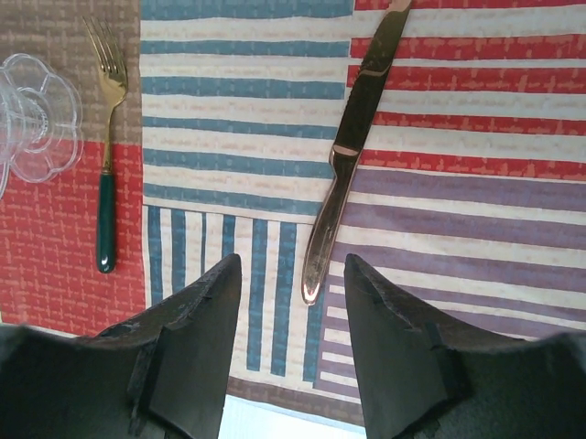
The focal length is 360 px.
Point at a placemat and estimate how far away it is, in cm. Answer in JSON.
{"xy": [467, 205], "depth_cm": 22.4}
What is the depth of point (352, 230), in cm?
24.6
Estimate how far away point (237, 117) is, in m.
0.250
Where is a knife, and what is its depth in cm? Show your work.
Position in the image: (367, 91)
Endpoints: (333, 144), (360, 152)
Size in the image = sqrt((360 - 333)^2 + (152 - 144)^2) = 28 px
Physical size: about 1.8 cm
Distance = focal length * physical size / size in the image = 360 * 1.8 / 28 = 23.1 cm
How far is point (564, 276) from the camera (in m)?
0.219
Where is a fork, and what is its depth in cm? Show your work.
Position in the image: (113, 75)
Endpoints: (103, 22), (115, 227)
Size in the image = sqrt((115 - 103)^2 + (227 - 22)^2) = 205 px
Physical size: about 15.4 cm
Distance = focal length * physical size / size in the image = 360 * 15.4 / 205 = 27.0 cm
